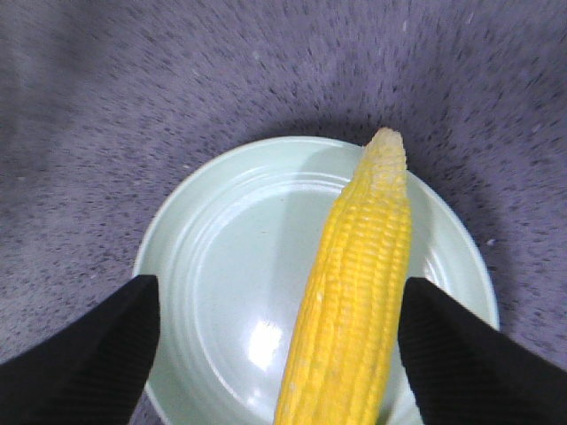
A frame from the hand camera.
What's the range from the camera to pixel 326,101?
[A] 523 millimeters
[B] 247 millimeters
B
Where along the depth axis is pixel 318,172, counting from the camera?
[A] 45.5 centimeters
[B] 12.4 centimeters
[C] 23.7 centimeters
C
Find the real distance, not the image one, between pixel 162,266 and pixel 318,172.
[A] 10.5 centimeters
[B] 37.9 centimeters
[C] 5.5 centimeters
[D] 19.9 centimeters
A
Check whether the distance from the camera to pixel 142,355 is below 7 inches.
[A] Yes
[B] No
A
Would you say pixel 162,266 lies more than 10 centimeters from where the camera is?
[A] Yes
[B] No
A
